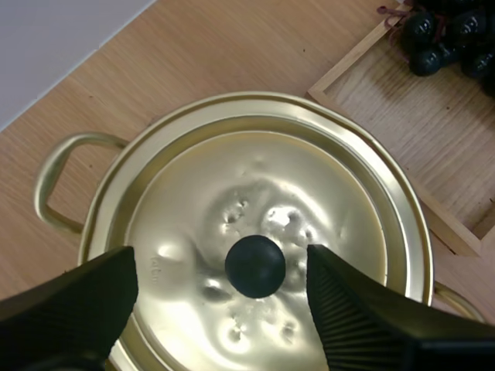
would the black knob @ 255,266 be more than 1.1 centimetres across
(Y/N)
Y.
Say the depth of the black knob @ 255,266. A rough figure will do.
12 centimetres.
